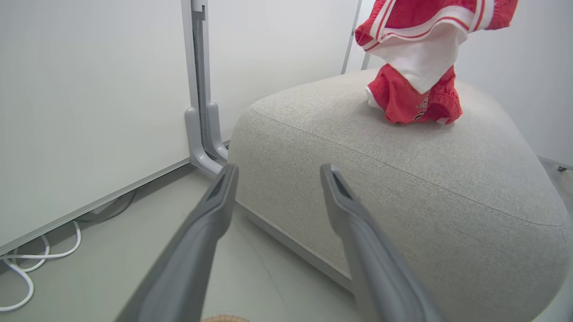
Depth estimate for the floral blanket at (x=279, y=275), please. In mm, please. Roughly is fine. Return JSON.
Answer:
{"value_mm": null}
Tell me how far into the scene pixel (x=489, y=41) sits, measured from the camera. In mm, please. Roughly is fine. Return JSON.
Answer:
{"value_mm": 918}
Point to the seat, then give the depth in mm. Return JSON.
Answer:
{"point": [402, 179], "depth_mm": 284}
